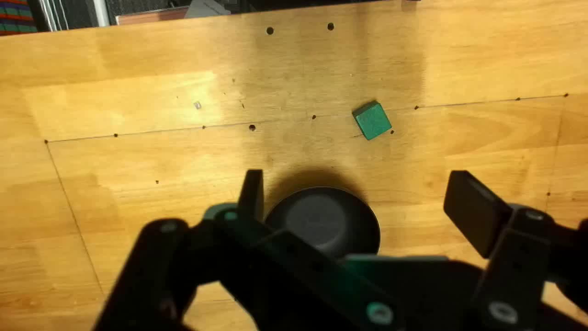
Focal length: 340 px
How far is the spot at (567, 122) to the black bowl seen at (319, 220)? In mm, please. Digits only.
389
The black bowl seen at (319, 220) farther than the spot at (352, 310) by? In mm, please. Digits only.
473
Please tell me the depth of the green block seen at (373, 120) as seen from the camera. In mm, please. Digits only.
477
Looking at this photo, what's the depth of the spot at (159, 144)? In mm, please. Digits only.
502
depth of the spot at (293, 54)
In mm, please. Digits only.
466
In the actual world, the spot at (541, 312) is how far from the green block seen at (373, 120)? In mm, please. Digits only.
416
